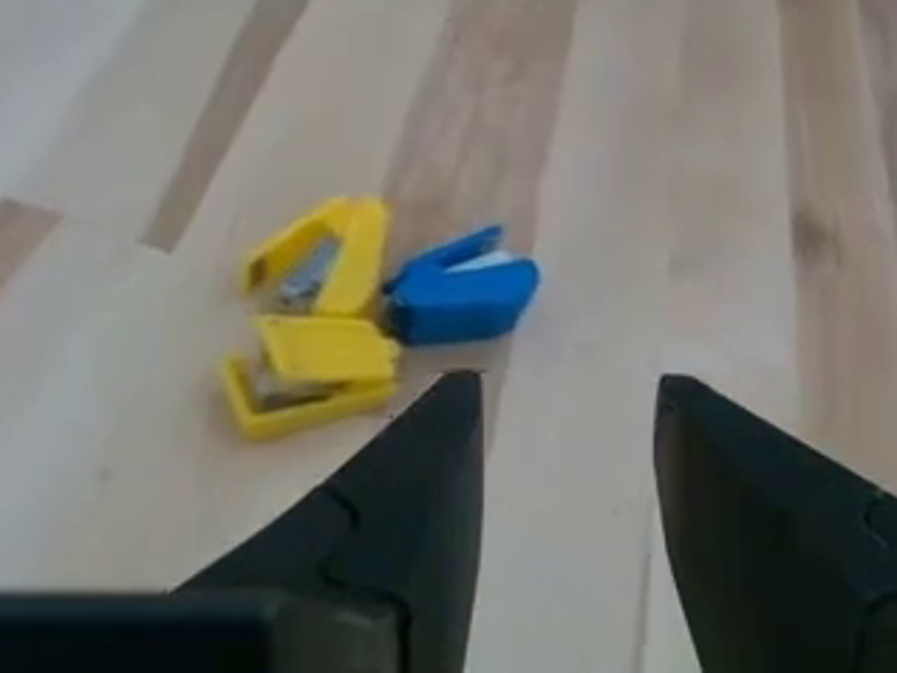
**Question:** To make space for a caption beside the blue stapler at 462,289, away from the yellow stapler at 318,377, should the image be padded on the right or left edge?
**Answer:** right

**Question:** If I drag the blue stapler at 462,289 straight away from the yellow stapler at 318,377, which way does it move in the image, left or right?
**Answer:** right

